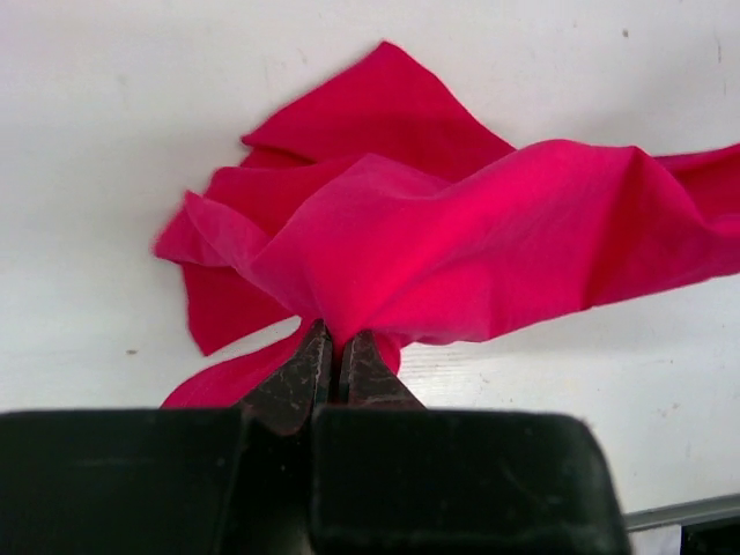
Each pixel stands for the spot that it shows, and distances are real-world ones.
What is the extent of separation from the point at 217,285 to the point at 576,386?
35.0cm

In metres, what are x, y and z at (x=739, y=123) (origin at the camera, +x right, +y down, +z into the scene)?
(0.391, -0.164, 0.465)

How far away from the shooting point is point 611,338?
1.469 ft

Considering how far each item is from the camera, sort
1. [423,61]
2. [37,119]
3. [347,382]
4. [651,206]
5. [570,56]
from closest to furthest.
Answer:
[347,382], [651,206], [37,119], [423,61], [570,56]

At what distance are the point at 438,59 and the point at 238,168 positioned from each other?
7.80 inches

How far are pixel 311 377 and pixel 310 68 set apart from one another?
339mm

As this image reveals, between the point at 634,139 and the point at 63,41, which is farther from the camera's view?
the point at 634,139

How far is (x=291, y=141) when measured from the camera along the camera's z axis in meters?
0.365

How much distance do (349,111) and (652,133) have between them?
306 millimetres

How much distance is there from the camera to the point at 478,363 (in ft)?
1.375

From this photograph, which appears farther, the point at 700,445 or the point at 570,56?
the point at 700,445

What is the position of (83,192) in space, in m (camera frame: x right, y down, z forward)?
(-0.211, -0.068, 0.342)

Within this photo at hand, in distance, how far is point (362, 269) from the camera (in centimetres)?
14.9

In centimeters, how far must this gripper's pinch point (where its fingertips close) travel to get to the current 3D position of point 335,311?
1.6

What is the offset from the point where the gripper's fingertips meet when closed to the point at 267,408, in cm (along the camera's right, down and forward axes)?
(-1.1, 0.5, -7.1)

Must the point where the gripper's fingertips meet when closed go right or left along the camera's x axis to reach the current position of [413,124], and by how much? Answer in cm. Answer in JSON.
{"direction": "right", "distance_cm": 5.0}

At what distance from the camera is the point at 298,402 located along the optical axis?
82 mm

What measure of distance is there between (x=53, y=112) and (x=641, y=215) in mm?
419

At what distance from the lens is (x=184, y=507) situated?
0.099ft

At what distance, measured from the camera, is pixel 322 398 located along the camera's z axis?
86 millimetres

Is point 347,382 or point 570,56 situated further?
point 570,56

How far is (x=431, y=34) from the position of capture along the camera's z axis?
39.1 cm

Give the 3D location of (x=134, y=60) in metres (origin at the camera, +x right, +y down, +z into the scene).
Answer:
(-0.173, -0.169, 0.344)

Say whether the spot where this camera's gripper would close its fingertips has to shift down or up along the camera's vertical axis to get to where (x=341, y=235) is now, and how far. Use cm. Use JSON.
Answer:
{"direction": "up", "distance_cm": 3.3}

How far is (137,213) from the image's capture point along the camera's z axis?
350 millimetres

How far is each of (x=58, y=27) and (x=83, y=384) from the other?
0.882 ft

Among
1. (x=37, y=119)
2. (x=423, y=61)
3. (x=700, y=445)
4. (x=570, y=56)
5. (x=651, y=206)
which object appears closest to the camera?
(x=651, y=206)
